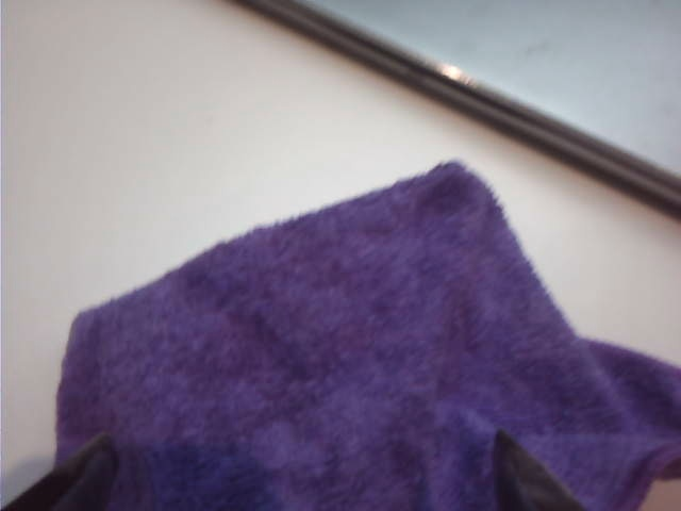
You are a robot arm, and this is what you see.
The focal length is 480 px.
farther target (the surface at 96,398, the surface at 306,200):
the surface at 306,200
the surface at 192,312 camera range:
0.14 m
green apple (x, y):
not in view
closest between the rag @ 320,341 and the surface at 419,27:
the rag @ 320,341
